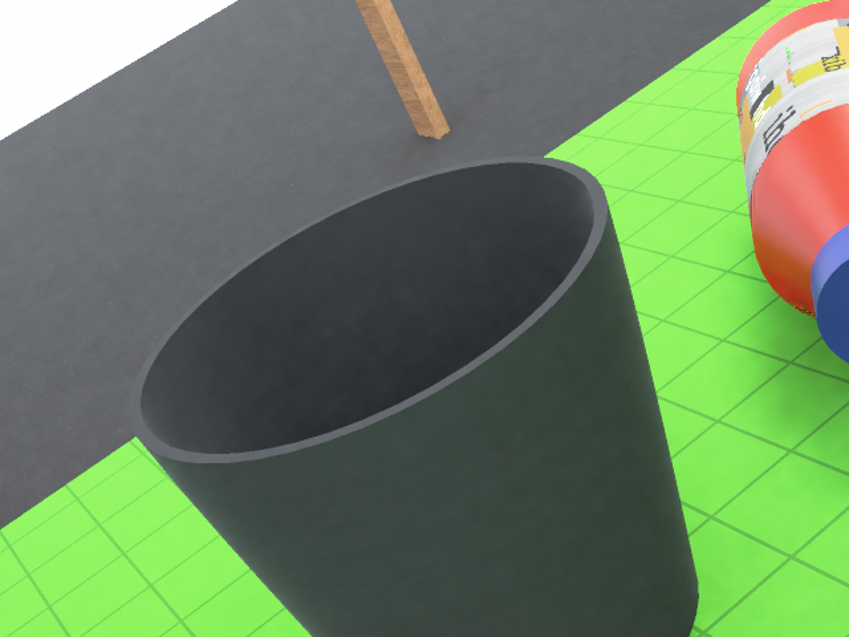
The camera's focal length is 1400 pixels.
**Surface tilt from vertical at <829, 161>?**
60°

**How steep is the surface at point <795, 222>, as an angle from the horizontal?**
53°

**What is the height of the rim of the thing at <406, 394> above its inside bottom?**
79 millimetres

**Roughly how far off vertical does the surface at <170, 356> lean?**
6°

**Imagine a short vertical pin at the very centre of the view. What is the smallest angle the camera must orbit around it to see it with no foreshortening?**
25°

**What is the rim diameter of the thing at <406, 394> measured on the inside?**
88 millimetres

